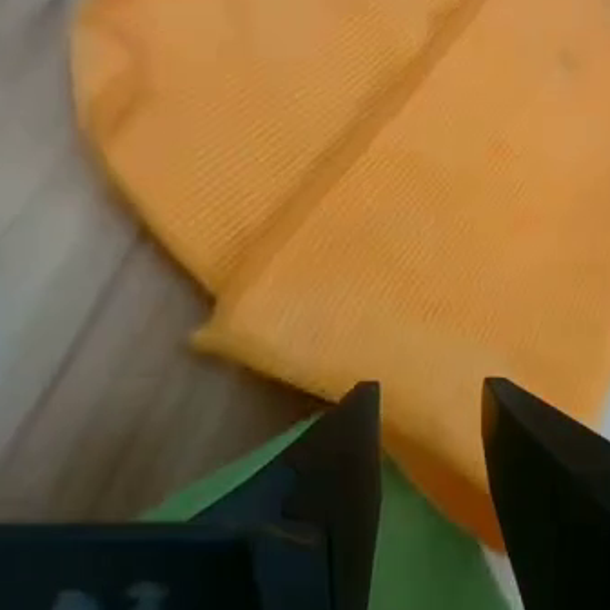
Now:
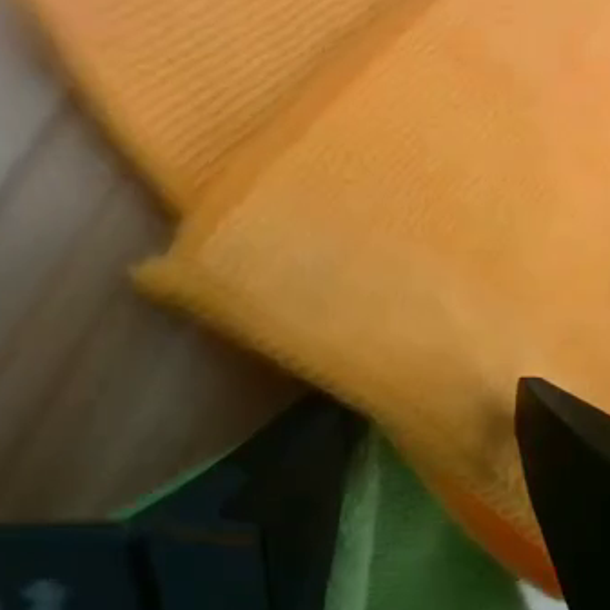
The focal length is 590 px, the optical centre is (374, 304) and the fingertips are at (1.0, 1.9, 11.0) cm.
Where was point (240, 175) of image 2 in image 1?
[253, 266]
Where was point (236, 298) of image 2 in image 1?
[260, 347]
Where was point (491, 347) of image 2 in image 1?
[453, 361]
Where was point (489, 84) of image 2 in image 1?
[434, 183]
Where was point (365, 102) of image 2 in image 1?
[340, 209]
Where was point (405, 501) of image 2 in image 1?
[391, 486]
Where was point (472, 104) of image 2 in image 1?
[423, 198]
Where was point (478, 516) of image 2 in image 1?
[443, 485]
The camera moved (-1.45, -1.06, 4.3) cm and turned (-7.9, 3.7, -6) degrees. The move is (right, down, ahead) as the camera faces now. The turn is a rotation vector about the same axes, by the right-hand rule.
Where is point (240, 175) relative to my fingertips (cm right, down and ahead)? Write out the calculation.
Same point in image 1: (253, 266)
Lens distortion: small
Corrected for the turn = (253, 266) rotated by (7.9, -3.7, 6) degrees = (219, 167)
Disparity in x = 219 - 240 = -21 px
Pixels from centre = 219 - 374 = -155 px
Depth = (focal length * move right - pixels from centre * move ahead) / disparity = (590 * (-1.45) - (-155) * 4.3) / (-21) = (-855.5 - (-666.5)) / (-21) = -189 / (-21) = 9.0 cm
Right of the camera = (x - centre x) * depth / focal length = (240 - 374) * 9.0 / 590 = -2.0 cm
Down from the camera = (y - centre y) * depth / focal length = (175 - 304) * 9.0 / 590 = -2.0 cm
From the fingertips = (right, down, depth) - fingertips = (-2.0, -2.0, 9.0) - (1.0, 1.9, 11.0) = (-3.0, -3.9, -2.0) cm
Is that point where the fingertips would close? no
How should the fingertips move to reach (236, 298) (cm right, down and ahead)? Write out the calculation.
Same point in image 1: (260, 347)
Lens distortion: small
Corrected for the turn = (260, 347) rotated by (7.9, -3.7, 6) degrees = (220, 251)
Disparity in y = 251 - 298 = -47 px
Pixels from centre = 251 - 304 = -53 px
Depth = (focal length * move down - pixels from centre * move ahead) / disparity = (590 * (-1.06) - (-53) * 4.3) / (-47) = (-625.4 - (-227.9)) / (-47) = -397.5 / (-47) = 8.5 cm
Right of the camera = (x - centre x) * depth / focal length = (236 - 374) * 8.5 / 590 = -2.0 cm
Down from the camera = (y - centre y) * depth / focal length = (298 - 304) * 8.5 / 590 = -0.1 cm
From the fingertips = (right, down, depth) - fingertips = (-2.0, -0.1, 8.5) - (1.0, 1.9, 11.0) = (-3.0, -2.0, -2.5) cm
Is that point where the fingertips would close? no
